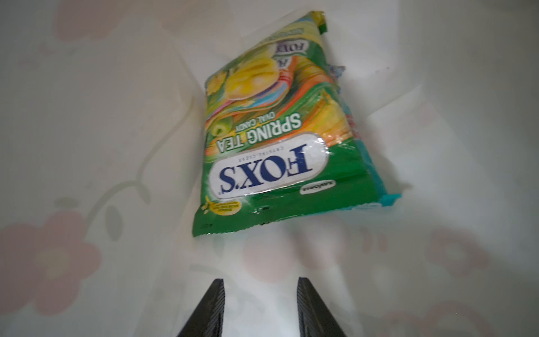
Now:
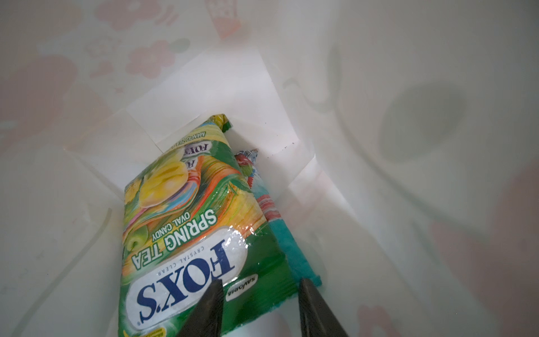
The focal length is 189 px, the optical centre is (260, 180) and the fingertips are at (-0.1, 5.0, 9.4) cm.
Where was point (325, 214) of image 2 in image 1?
[410, 149]
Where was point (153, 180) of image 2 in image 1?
[240, 74]
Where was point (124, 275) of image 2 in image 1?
[208, 155]
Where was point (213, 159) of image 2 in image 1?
[308, 61]
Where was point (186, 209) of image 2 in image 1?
[272, 108]
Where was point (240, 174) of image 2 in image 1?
[333, 84]
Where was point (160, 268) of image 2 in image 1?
[240, 155]
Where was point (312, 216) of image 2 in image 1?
[395, 147]
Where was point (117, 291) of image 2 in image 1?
[201, 166]
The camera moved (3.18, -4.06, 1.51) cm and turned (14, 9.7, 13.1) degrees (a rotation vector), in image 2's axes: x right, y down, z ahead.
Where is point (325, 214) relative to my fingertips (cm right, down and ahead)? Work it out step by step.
Match in image 1: (410, 149)
Lens distortion: small
Without the rotation = (410, 149) rotated by (-14, -9.7, -13.1) degrees = (356, 170)
Shift in y = 170 - 214 = -44 px
Pixels from centre = 170 - 180 = -10 px
Depth = (focal length × move down - pixels from centre × move ahead) / shift = (189 × (-4.06) - (-10) × 1.51) / (-44) = (-767.34 - (-15.1)) / (-44) = -752.24 / (-44) = 17.1 cm
Right of the camera ≈ 6.0 cm
Down from the camera ≈ 2.9 cm
From the fingertips = (right, down, depth) - fingertips = (6.0, 2.9, 17.1) - (-0.1, 5.0, 9.4) = (6.1, -2.1, 7.7) cm
Between the fingers? no
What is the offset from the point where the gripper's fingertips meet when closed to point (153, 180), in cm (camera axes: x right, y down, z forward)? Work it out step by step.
Match in image 1: (240, 74)
Lens distortion: small, but non-square pixels can throw off triangulation
Estimated depth ≈ 16.9 cm
Right of the camera = (x - centre x) × depth / focal length = (153 - 260) × 16.9 / 189 = -9.6 cm
Down from the camera = (y - centre y) × depth / focal length = (180 - 180) × 16.9 / 189 = 0.0 cm
From the fingertips = (right, down, depth) - fingertips = (-9.6, 0.0, 16.9) - (-0.1, 5.0, 9.4) = (-9.5, -5.0, 7.5) cm
Between the fingers? no
